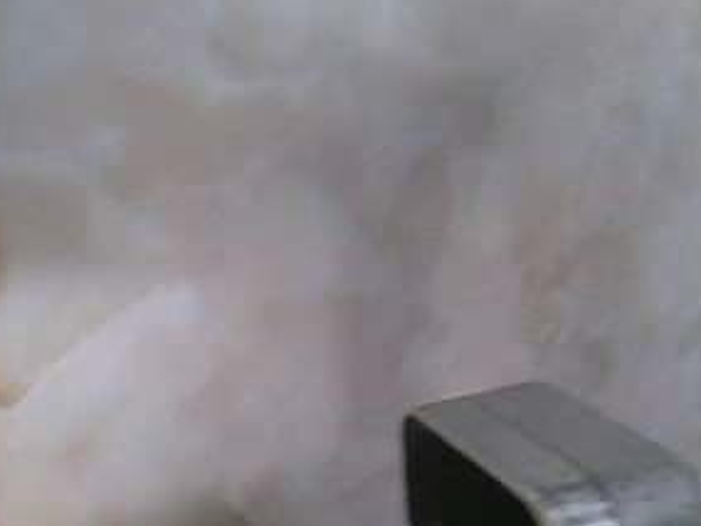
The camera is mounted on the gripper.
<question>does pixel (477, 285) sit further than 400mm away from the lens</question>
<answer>no</answer>
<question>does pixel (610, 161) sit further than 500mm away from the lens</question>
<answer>no</answer>
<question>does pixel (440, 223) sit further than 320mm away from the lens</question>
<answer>no</answer>
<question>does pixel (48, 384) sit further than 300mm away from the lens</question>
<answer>no</answer>
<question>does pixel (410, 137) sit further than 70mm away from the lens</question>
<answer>yes</answer>
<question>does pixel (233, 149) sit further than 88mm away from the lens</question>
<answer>yes</answer>
